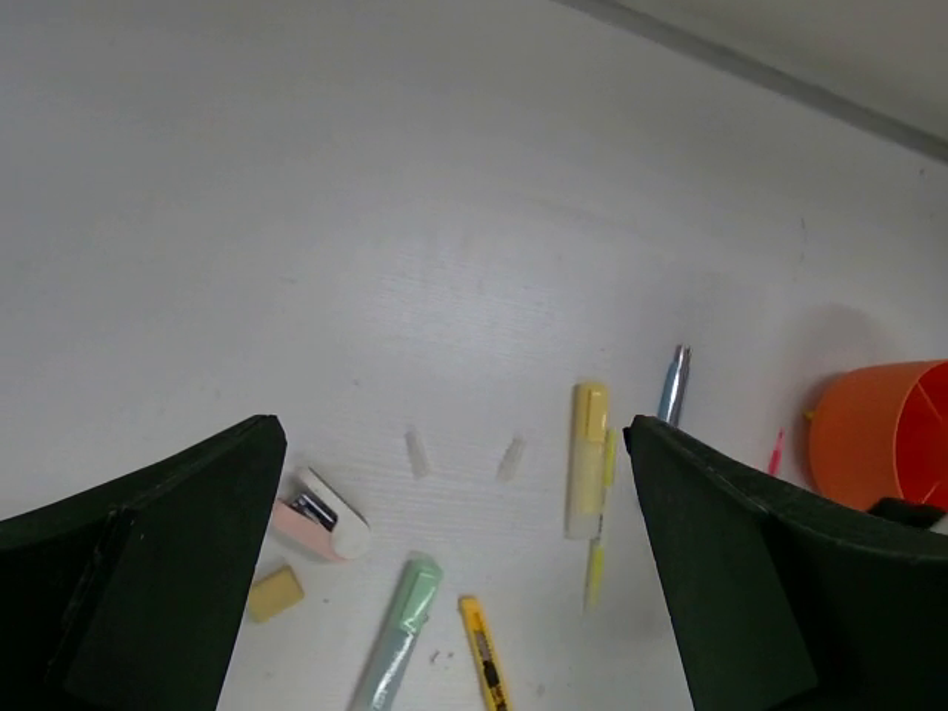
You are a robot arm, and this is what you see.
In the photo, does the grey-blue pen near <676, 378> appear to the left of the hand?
No
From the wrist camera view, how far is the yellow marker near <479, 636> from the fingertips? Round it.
32 cm in a straight line.
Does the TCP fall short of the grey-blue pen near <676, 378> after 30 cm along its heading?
No
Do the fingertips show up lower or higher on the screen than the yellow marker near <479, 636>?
In the image, the fingertips appear higher than the yellow marker near <479, 636>.
